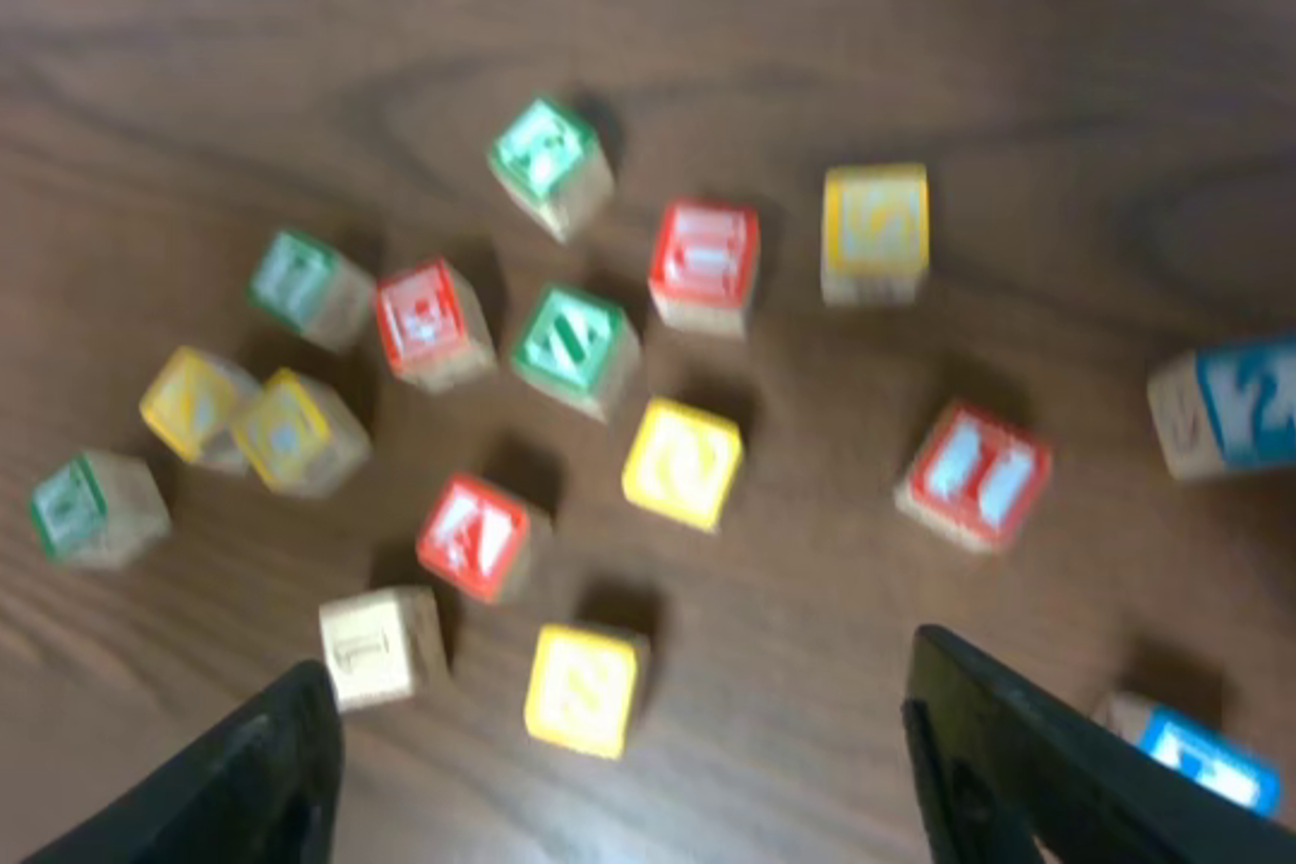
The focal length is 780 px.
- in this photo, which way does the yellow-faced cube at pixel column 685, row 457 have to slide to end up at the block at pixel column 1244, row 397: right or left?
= right
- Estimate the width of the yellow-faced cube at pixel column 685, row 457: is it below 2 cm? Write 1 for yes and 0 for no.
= 0
